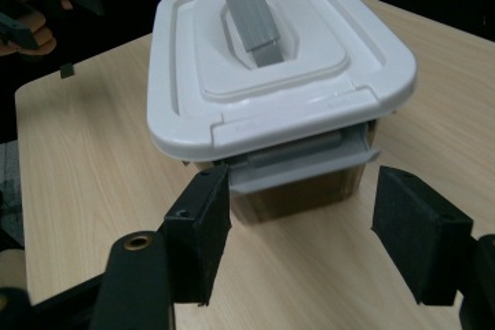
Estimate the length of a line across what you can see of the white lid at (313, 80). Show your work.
Real span ≈ 17.2 cm
Endpoints: (149, 80), (414, 80)
Span in pixels = 414 - 149 = 265 px
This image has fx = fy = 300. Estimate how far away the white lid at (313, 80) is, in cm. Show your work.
Depth = focal length · real span / span in pixels = 300 · 17.2 / 265 = 19.5 cm
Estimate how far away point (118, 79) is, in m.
0.473
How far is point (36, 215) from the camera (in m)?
0.317
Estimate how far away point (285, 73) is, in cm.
18.9
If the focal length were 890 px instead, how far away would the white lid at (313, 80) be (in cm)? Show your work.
Depth = focal length · real span / span in pixels = 890 · 17.2 / 265 = 57.8 cm
